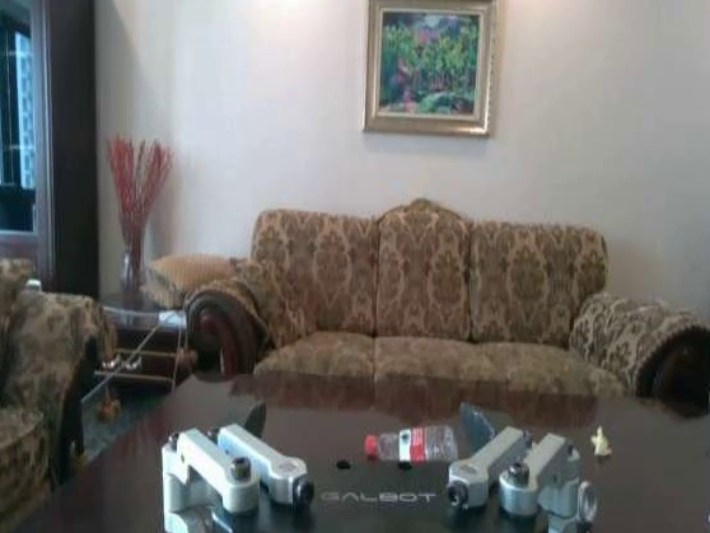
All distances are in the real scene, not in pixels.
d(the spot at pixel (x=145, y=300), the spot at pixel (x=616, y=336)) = 2.49 m
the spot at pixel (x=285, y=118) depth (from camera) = 2.67 m
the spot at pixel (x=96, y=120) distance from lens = 2.69 m
